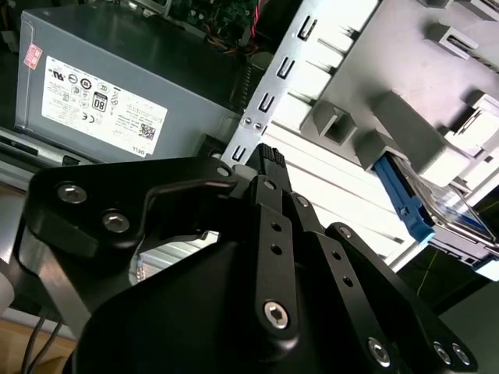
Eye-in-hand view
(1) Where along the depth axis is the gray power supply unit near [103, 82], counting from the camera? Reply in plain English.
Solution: Roughly 19.3 cm.
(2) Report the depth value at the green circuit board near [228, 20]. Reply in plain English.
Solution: Around 29.3 cm.
